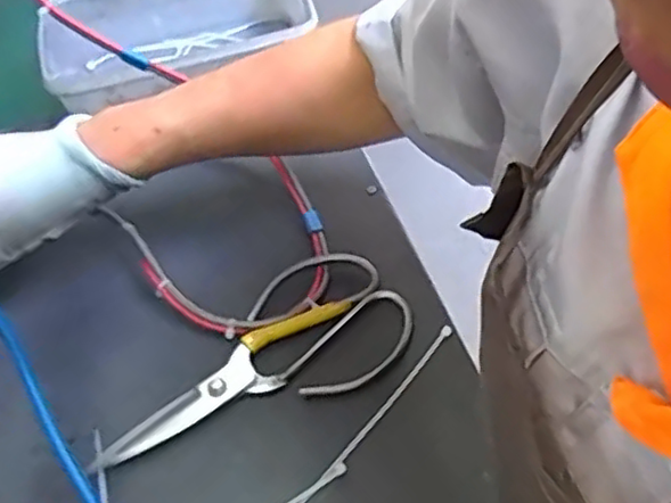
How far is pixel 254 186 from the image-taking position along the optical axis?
0.579 m

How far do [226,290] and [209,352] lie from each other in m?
0.082

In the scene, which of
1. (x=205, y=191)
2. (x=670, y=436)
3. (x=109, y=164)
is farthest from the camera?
(x=205, y=191)

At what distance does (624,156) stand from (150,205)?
0.430 m

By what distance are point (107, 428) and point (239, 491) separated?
95 millimetres

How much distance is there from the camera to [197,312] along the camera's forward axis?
502 mm

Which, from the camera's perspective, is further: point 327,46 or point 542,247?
point 327,46

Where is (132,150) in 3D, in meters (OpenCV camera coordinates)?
(-0.121, -0.062, 0.462)

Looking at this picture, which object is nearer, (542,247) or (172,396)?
(542,247)

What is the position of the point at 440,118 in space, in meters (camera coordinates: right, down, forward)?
(0.054, -0.069, 0.367)

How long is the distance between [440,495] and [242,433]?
12.3 cm

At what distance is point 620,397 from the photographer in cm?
19.7

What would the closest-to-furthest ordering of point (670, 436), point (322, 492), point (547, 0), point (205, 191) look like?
point (670, 436), point (547, 0), point (322, 492), point (205, 191)

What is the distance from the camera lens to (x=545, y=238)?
0.823ft

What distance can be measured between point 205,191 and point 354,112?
168 mm

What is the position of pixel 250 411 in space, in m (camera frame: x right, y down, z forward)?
(-0.049, 0.095, 0.453)

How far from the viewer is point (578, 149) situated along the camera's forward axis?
0.788 ft

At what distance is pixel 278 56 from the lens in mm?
465

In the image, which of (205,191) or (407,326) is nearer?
(407,326)

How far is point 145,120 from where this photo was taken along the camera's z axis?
46.5 centimetres

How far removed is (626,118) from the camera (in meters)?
0.215

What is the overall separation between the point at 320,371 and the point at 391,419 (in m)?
0.055

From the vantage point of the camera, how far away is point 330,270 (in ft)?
1.685
